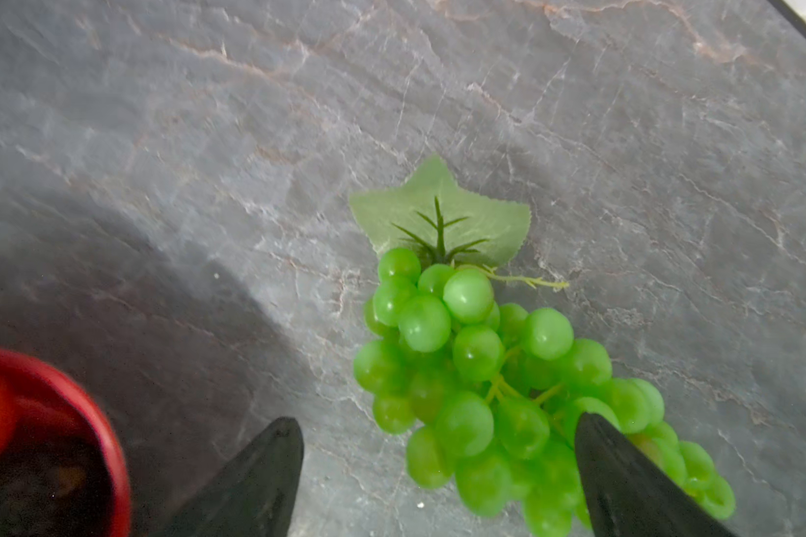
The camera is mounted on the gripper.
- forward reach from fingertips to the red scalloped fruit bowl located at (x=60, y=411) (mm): 16
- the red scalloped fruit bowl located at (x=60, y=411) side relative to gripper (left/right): left
